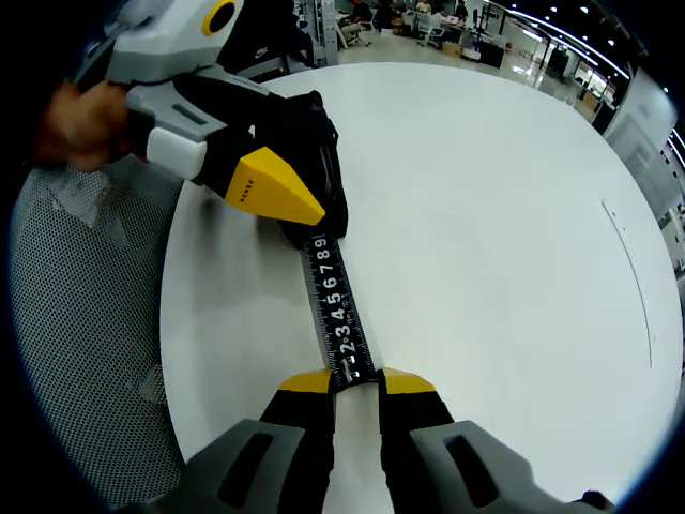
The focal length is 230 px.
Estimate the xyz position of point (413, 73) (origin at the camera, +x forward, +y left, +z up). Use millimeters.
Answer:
(312, -119, 371)

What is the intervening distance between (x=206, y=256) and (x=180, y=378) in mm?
104

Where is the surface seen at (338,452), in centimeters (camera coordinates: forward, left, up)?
(10.4, 0.8, -11.5)

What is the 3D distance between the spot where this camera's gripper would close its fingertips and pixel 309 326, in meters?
0.04

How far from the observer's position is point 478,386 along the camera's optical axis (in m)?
0.12

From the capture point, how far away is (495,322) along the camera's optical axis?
13.2 cm

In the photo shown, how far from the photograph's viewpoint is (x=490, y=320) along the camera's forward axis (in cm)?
13.3

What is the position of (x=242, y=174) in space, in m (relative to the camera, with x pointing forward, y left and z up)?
(0.090, 0.050, 0.042)

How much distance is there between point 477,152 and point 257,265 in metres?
0.25

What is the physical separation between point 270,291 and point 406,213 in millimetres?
116

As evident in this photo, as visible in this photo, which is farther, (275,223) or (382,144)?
(382,144)

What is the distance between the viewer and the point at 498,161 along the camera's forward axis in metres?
0.20

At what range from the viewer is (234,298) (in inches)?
5.79

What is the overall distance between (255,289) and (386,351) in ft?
0.32

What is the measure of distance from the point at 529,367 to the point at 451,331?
75 millimetres

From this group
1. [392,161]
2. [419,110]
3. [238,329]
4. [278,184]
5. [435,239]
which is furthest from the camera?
[419,110]

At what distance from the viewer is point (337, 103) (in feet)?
0.82

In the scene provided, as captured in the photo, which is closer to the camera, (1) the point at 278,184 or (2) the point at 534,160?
(1) the point at 278,184

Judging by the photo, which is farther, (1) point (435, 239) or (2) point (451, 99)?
(2) point (451, 99)

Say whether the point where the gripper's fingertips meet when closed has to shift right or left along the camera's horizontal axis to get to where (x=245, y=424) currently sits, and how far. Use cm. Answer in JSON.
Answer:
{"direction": "left", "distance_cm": 3.9}

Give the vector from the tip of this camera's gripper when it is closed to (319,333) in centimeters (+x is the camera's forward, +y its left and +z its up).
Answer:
(1.1, 2.4, 1.9)

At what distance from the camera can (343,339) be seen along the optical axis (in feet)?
0.40

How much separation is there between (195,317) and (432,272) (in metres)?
0.18

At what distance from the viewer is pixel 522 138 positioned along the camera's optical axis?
22.6cm

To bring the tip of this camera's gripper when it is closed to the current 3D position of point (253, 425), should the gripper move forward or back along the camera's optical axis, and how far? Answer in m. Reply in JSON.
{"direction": "back", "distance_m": 0.071}

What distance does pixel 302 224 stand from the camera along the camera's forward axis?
0.461ft

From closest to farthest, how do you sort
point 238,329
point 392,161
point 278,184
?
point 278,184
point 238,329
point 392,161
